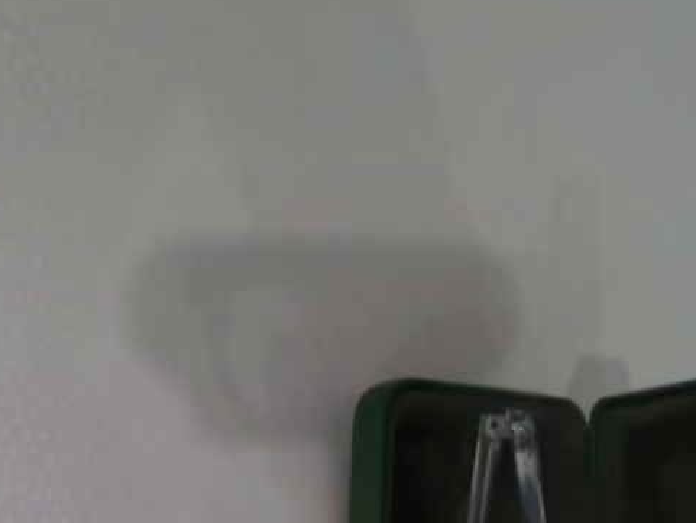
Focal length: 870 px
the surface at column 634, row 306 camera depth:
27 centimeters
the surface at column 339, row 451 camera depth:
21 centimeters
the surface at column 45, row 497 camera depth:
18 centimeters
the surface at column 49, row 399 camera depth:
18 centimeters
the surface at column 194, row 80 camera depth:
21 centimeters
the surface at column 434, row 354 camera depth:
23 centimeters
